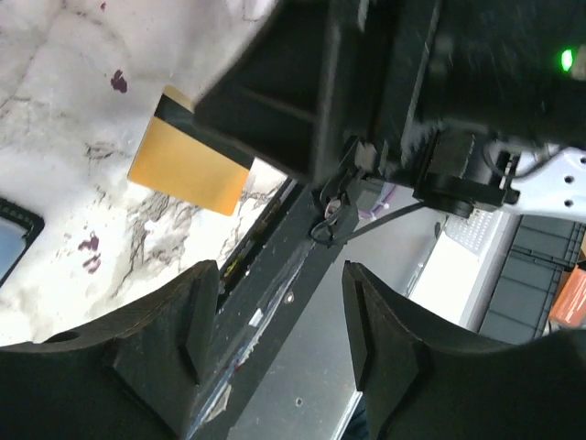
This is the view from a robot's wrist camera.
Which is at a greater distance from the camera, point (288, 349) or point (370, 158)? point (288, 349)
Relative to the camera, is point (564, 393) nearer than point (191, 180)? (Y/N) Y
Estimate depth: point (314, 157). around 0.126 m
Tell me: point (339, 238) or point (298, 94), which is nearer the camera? point (298, 94)
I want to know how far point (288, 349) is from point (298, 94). around 0.324 m
